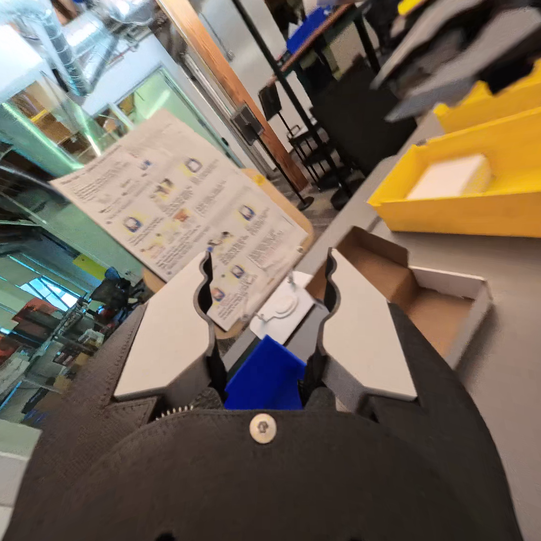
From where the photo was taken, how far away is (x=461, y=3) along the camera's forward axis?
0.607 ft

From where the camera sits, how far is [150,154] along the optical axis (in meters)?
0.48

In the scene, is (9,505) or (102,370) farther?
(9,505)

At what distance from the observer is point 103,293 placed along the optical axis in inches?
177.16

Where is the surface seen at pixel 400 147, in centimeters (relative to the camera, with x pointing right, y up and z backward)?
(59.8, 56.8, -104.6)

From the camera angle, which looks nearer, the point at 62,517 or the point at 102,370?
the point at 62,517

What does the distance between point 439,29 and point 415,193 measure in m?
0.38

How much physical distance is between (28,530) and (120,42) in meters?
4.59

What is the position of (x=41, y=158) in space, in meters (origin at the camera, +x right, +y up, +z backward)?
(-3.780, 1.849, -3.748)

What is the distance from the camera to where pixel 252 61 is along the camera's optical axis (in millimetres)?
4456

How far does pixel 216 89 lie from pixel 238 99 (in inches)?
74.52

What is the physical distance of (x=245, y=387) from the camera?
43.8cm

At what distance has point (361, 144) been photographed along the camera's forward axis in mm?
968

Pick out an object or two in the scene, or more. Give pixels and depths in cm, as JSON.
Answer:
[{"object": "closed white mailer box", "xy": [450, 178], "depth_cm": 48.1}, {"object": "yellow bin", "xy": [456, 216], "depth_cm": 41.6}]

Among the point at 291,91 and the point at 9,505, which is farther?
the point at 9,505

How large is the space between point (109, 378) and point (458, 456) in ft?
0.29

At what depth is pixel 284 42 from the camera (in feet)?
15.47

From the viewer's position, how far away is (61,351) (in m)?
3.48
